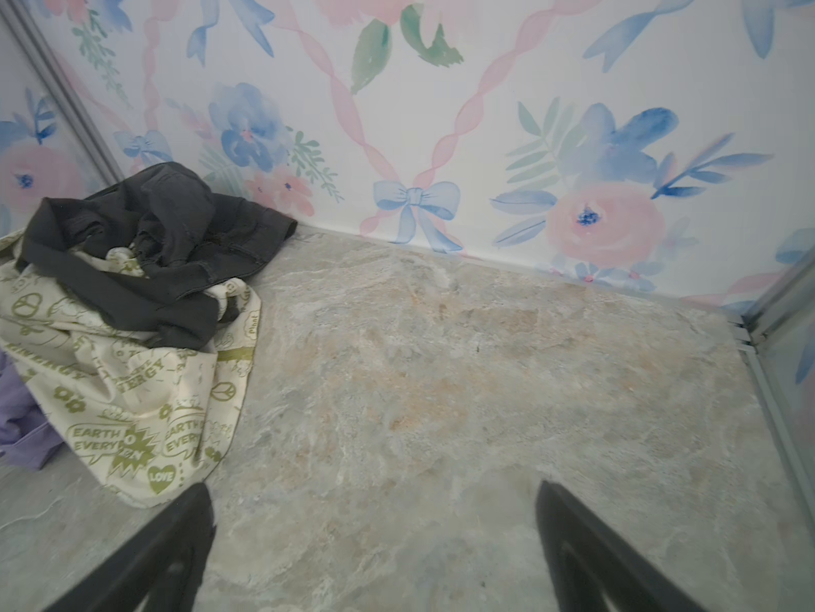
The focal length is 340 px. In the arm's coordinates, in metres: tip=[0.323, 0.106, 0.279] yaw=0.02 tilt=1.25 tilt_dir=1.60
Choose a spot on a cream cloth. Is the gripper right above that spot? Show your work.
Cream cloth: pixel (141, 409)
Going straight down, the gripper lands at: (384, 610)
Error right in the picture ≈ -0.259 m
Error up in the picture ≈ 0.160 m
Picture right, in the arm's axes = (cos(yaw), sin(yaw)) = (cos(0.02), sin(0.02)) = (1.000, 0.020)
Picture up, in the arm's axes = (-sin(yaw), cos(yaw)) = (-0.020, 1.000)
Move = error right × picture right + error up × picture up = -0.259 × (1.000, 0.020) + 0.160 × (-0.020, 1.000) = (-0.262, 0.155) m
Goal = tip + move = (0.323, 0.106) + (-0.262, 0.155) = (0.061, 0.261) m
Distance to move = √((-0.262)² + 0.155²) = 0.304 m
Lined up (within 0.02 m)? 0.304 ≥ 0.02, so no
